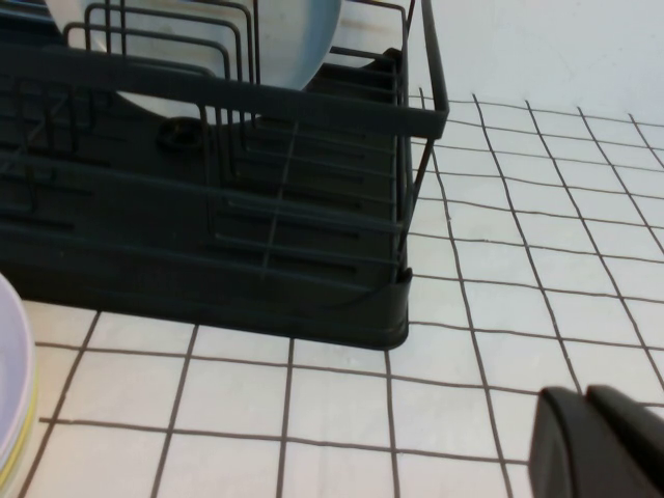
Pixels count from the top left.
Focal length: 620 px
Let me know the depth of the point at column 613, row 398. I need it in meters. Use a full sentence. Relative to the camera, the point at column 613, row 398 sits at a depth of 0.107m.
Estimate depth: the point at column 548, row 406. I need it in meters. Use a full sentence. The point at column 548, row 406 sits 0.107m from the camera.
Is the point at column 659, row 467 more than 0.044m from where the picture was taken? Yes.
